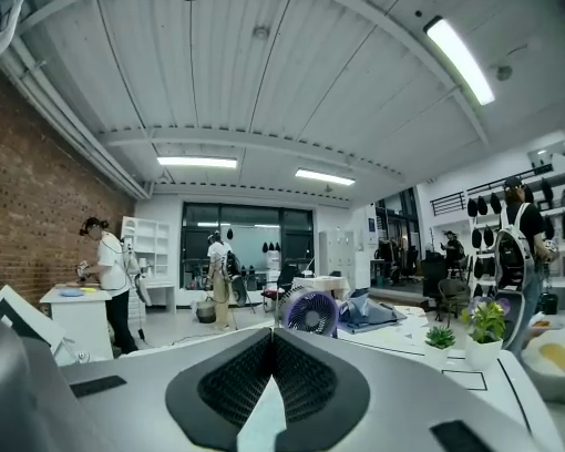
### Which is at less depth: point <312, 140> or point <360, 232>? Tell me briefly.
Point <312, 140> is the nearer one.

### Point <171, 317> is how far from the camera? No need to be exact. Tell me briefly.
It's roughly 248 centimeters from the lens.

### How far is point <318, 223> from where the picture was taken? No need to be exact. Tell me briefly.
432 centimeters or so.

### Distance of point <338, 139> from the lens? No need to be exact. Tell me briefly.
245 centimeters or so.

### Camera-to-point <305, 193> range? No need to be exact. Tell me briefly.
455 centimeters from the camera.

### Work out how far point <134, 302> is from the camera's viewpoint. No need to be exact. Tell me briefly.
200 centimeters or so.

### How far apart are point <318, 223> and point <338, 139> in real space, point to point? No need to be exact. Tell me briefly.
About 227 centimeters apart.

